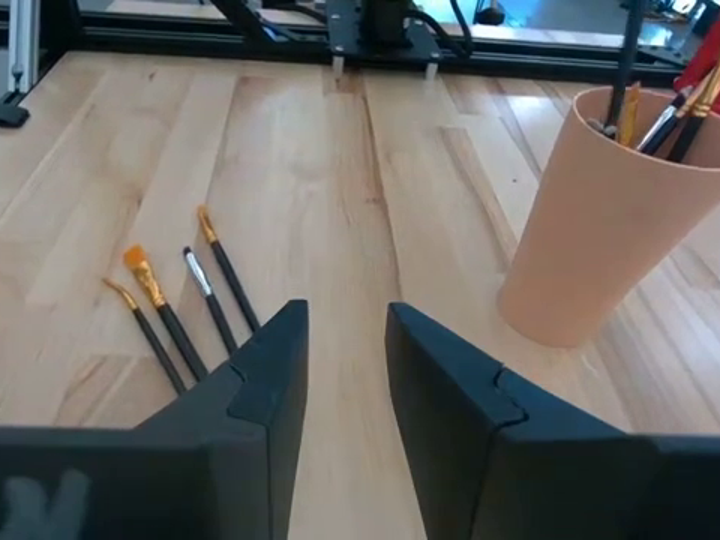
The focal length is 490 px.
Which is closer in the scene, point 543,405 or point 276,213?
point 543,405

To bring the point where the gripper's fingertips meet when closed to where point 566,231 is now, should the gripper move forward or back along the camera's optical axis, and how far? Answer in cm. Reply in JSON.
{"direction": "forward", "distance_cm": 14.3}

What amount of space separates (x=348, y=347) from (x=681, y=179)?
0.569 feet

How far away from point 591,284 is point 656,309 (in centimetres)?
10.6

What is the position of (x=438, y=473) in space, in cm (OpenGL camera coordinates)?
(1.2, -3.2, -7.8)

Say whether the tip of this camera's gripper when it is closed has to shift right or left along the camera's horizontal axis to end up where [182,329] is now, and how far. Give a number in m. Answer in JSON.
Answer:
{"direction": "left", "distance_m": 0.100}

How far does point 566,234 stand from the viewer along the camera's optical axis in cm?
25.3

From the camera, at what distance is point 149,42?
52.6cm

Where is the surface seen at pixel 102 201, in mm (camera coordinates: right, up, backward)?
(-190, 50, -341)

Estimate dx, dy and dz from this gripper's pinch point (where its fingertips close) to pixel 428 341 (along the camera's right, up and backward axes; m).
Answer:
(0.012, 0.007, 0.024)

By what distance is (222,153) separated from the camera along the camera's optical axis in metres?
0.406

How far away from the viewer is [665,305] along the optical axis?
34.2 centimetres

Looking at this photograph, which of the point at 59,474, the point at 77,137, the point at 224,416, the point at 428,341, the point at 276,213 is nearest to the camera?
the point at 59,474

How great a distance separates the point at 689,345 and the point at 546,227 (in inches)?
5.37

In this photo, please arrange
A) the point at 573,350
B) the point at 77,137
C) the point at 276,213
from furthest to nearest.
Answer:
the point at 77,137 → the point at 276,213 → the point at 573,350

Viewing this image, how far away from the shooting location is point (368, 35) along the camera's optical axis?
0.562m

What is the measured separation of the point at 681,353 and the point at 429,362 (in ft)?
0.978

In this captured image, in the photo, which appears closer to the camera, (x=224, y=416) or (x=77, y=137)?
(x=224, y=416)

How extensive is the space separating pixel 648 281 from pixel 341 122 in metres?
0.287

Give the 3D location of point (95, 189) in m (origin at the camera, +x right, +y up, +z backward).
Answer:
(-0.201, 0.061, -0.350)

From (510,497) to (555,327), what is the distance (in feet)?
0.827

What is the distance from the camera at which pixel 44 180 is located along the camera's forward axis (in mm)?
349

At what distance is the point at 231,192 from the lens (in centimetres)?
36.8

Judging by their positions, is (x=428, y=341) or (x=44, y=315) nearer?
(x=428, y=341)

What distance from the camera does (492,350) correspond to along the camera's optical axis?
0.962 ft

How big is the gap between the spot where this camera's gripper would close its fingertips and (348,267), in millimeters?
218

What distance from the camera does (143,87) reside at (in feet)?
1.552
